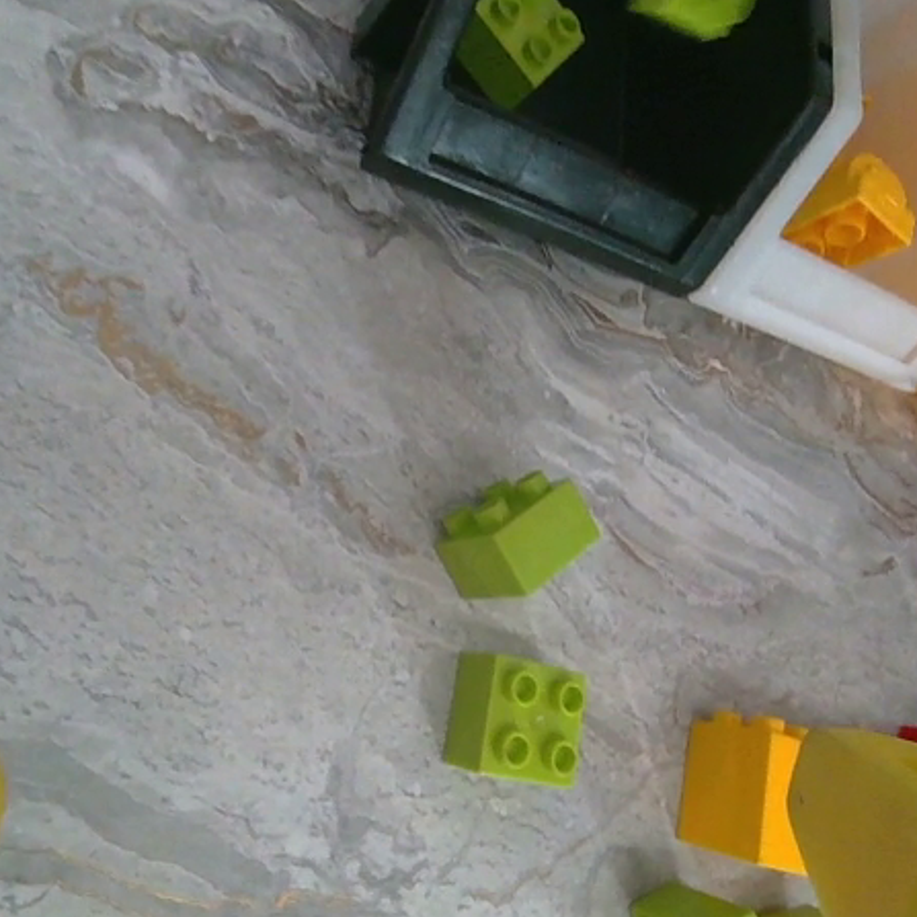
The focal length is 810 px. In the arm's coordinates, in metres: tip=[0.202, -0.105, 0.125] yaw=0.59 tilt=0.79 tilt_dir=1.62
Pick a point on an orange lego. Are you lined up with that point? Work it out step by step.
Orange lego: at (850, 208)
Spot straight below the gripper: (172, 705)
Offset right in the image ≈ 0.222 m
Offset up in the image ≈ 0.168 m
Image right, in the arm's axes = (cos(yaw), sin(yaw)) = (cos(0.59), sin(0.59)) = (0.831, 0.556)
Image up, in the arm's axes = (-sin(yaw), cos(yaw)) = (-0.556, 0.831)
Move = offset right × image right + offset up × image up = 0.222 × (0.831, 0.556) + 0.168 × (-0.556, 0.831) = (0.091, 0.263) m
Goal = tip + move = (0.202, -0.105) + (0.091, 0.263) = (0.293, 0.158) m
Length of the move = √(0.091² + 0.263²) = 0.278 m
Lined up (within 0.02 m)? 0.278 ≥ 0.02, so no
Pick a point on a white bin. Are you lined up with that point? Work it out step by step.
White bin: at (835, 308)
Spot straight below the gripper: (172, 705)
Offset right in the image ≈ 0.212 m
Offset up in the image ≈ 0.129 m
Image right, in the arm's axes = (cos(yaw), sin(yaw)) = (cos(0.59), sin(0.59)) = (0.831, 0.556)
Image up, in the arm's axes = (-sin(yaw), cos(yaw)) = (-0.556, 0.831)
Move = offset right × image right + offset up × image up = 0.212 × (0.831, 0.556) + 0.129 × (-0.556, 0.831) = (0.104, 0.225) m
Goal = tip + move = (0.202, -0.105) + (0.104, 0.225) = (0.306, 0.120) m
Length of the move = √(0.104² + 0.225²) = 0.248 m
Lined up (within 0.02 m)? 0.248 ≥ 0.02, so no
